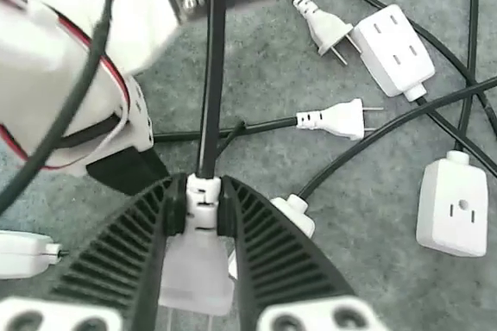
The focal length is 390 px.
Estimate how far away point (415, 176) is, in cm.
23.7
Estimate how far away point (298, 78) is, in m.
0.246
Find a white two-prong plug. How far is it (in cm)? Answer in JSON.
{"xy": [195, 261], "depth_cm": 12.7}
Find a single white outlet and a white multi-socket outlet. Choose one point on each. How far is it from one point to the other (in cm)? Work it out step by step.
Single white outlet: pixel (454, 206), depth ≈ 21.3 cm
White multi-socket outlet: pixel (393, 46), depth ≈ 23.0 cm
Gap in the image plane ≈ 9.4 cm
Depth gap = 23.0 - 21.3 = 1.7 cm
Distance = √(gap in the image plane² + depth gap²) = √(9.4² + 1.7²) = 9.6 cm
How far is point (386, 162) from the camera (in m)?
0.238
